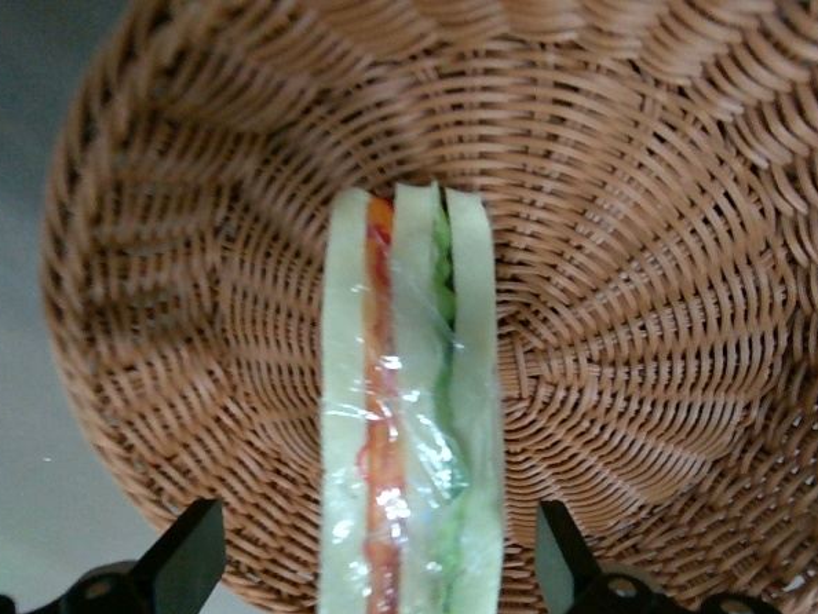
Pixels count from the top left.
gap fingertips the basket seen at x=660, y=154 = 138 mm.
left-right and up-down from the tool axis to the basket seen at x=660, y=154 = Right by 85 mm, then up by 107 mm.
